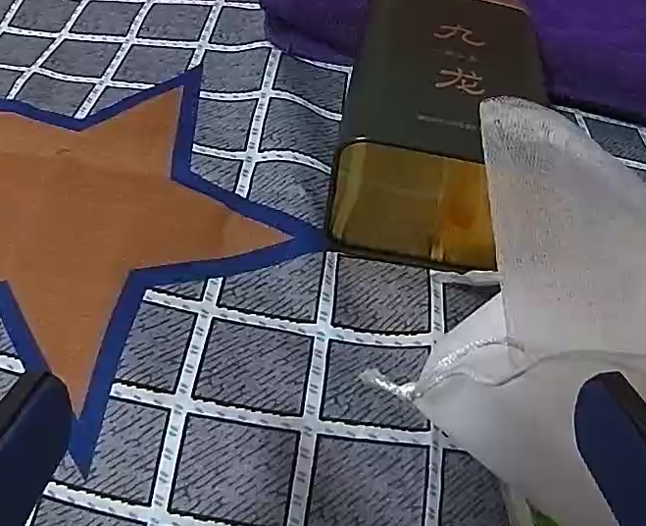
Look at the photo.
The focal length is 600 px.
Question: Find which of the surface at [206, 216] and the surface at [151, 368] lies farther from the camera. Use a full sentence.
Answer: For the surface at [206, 216] versus the surface at [151, 368], the deeper object is the surface at [206, 216].

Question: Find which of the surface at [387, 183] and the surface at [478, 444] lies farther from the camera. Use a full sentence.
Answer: For the surface at [387, 183] versus the surface at [478, 444], the deeper object is the surface at [387, 183].

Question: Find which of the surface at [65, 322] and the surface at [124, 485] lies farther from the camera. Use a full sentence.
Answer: For the surface at [65, 322] versus the surface at [124, 485], the deeper object is the surface at [65, 322].

